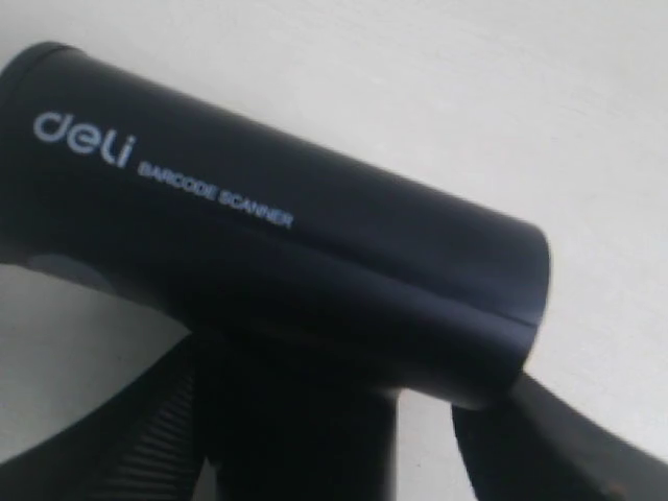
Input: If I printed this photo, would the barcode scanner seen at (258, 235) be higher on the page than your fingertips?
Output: Yep
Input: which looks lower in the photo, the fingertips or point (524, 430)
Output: Point (524, 430)
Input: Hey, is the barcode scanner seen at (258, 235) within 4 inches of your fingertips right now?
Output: Yep
